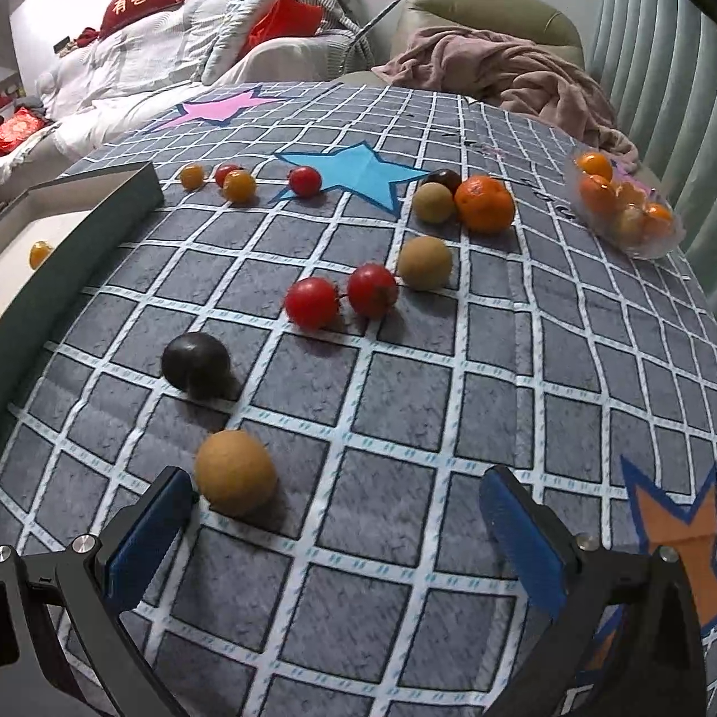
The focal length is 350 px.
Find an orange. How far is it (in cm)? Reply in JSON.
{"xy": [485, 204], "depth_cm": 16.8}
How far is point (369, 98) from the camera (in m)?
0.376
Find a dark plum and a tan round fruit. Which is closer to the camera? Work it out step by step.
Dark plum: pixel (196, 362), depth ≈ 11.7 cm
Tan round fruit: pixel (235, 472), depth ≈ 9.4 cm
Depths: 9.4 < 11.7
Closer: tan round fruit
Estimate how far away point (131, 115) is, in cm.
84.0
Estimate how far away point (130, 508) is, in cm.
7.9
